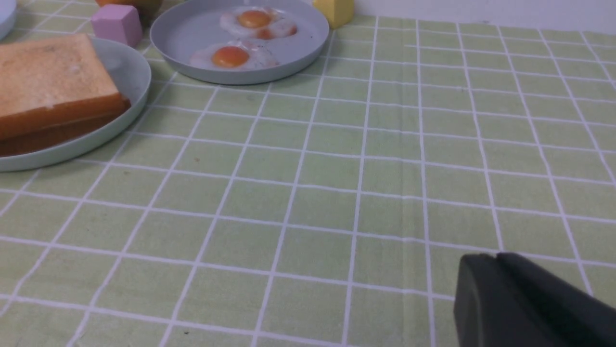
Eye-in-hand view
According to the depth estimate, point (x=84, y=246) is 279 millimeters from the camera.
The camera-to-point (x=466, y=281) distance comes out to 96 millimeters.
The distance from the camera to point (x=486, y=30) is 509 millimeters.
